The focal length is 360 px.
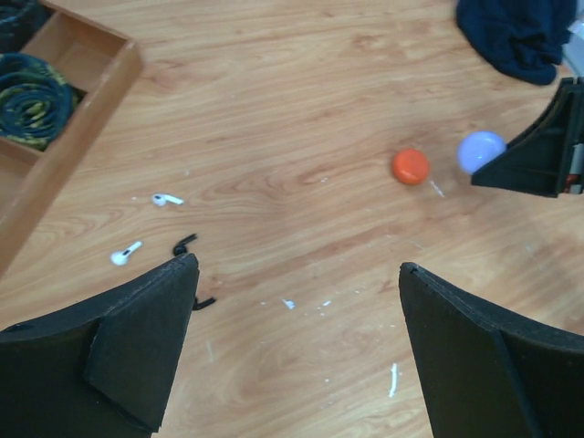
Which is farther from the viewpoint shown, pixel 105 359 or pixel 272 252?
pixel 272 252

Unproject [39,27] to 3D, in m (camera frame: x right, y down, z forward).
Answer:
(-0.285, -0.215, 0.389)

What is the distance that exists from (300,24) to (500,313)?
54.8 centimetres

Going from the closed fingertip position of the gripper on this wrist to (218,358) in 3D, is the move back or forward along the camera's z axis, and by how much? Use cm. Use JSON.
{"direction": "forward", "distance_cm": 20.4}

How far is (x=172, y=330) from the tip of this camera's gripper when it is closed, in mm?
54

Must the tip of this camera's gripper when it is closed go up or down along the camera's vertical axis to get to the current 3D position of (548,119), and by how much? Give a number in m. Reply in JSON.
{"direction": "up", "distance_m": 0.110}

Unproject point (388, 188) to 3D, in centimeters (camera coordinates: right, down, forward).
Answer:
(11.7, -4.4, 46.0)

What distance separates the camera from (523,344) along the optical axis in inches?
2.61

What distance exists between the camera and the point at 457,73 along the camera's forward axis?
22.06 inches

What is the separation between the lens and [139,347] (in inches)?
3.87

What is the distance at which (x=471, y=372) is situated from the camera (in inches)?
3.38

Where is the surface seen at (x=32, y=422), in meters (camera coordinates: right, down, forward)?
(-0.048, 0.036, 0.064)

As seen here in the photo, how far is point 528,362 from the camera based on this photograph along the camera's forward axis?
0.064 metres

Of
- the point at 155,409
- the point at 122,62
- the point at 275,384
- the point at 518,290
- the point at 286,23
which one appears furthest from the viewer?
the point at 286,23

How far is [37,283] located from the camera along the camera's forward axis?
13.58 inches

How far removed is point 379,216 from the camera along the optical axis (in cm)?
44.3

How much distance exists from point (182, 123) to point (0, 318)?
10.72 inches

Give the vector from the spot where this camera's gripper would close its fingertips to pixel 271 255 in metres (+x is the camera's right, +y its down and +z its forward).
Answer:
(-0.029, 0.018, 0.251)

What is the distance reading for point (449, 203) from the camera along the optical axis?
0.470m

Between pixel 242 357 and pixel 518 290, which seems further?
pixel 518 290

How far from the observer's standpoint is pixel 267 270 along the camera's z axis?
39.3cm

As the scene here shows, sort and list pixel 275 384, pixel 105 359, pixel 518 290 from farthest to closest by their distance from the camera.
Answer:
pixel 518 290, pixel 275 384, pixel 105 359

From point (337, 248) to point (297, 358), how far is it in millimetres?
129

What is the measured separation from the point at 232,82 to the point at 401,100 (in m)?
0.242

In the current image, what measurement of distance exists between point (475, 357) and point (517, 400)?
1.6cm

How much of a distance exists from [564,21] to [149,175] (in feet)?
2.198

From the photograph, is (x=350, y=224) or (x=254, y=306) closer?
(x=254, y=306)
